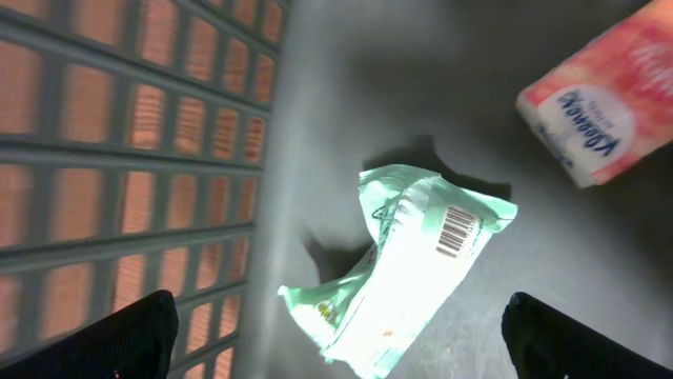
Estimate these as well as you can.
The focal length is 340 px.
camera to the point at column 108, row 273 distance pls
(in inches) 5.4in
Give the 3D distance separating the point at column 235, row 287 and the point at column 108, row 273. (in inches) 3.2in
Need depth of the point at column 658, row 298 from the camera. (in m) 0.150m
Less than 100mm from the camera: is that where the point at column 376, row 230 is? Nope
